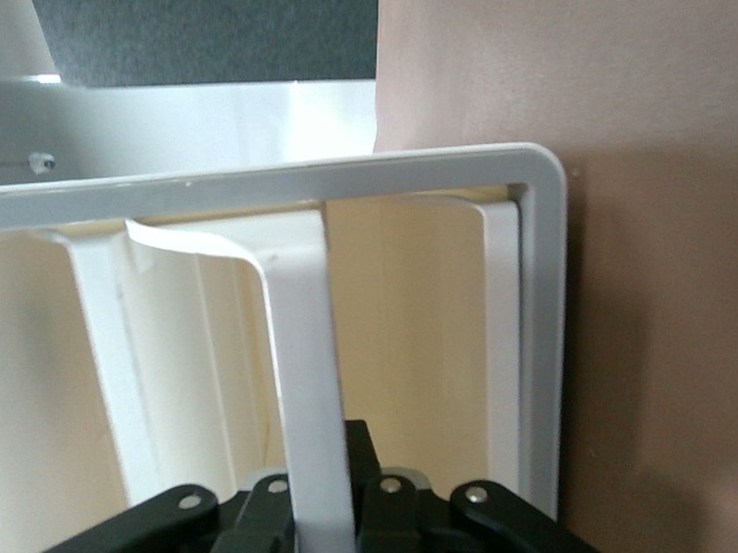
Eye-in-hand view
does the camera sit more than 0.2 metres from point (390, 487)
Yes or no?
No

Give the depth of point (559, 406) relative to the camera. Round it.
0.19 metres

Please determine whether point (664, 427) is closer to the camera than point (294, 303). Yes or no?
No

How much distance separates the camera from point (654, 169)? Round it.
0.14 metres

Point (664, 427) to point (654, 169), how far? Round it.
0.07 metres

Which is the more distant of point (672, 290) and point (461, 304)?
Point (461, 304)

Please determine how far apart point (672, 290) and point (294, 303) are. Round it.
0.10 metres

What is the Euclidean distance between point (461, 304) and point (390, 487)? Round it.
0.09 metres

